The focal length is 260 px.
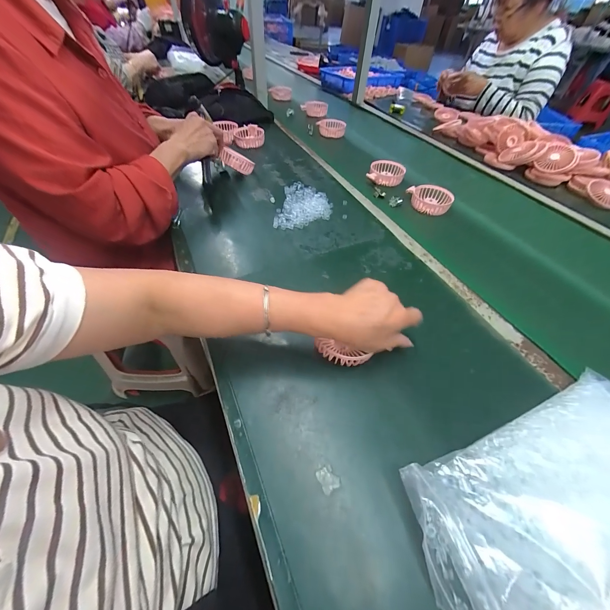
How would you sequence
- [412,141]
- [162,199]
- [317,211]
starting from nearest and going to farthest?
[162,199] < [317,211] < [412,141]

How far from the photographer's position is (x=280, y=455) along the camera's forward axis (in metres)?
0.287

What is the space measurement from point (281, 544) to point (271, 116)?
3.783 feet

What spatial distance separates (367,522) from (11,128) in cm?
61.2

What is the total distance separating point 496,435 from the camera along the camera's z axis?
285 millimetres

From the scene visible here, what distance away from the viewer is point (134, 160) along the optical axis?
0.451m

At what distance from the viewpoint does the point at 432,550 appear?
240 millimetres

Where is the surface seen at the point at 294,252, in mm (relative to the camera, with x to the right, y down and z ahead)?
(-21, -99, 500)

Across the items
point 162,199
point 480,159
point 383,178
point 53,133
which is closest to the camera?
point 53,133

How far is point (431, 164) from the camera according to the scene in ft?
3.048

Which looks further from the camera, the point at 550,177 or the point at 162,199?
the point at 550,177

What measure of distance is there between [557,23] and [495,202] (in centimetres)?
91.8

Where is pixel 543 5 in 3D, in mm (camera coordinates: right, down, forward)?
(919, -1155, 1012)

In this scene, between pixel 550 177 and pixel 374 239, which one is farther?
pixel 550 177

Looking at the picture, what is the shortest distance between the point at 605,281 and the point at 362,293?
66.5cm

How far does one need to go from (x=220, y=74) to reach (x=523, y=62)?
1.415 m

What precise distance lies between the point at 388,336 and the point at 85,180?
0.472 metres

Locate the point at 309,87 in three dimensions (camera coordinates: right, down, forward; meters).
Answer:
(0.025, -1.308, 1.580)

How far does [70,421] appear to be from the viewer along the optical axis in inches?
8.38

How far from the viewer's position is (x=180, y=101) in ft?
3.447

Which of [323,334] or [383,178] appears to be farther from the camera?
[383,178]

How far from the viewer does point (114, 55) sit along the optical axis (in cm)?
120.2

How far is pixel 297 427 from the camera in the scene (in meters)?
0.305
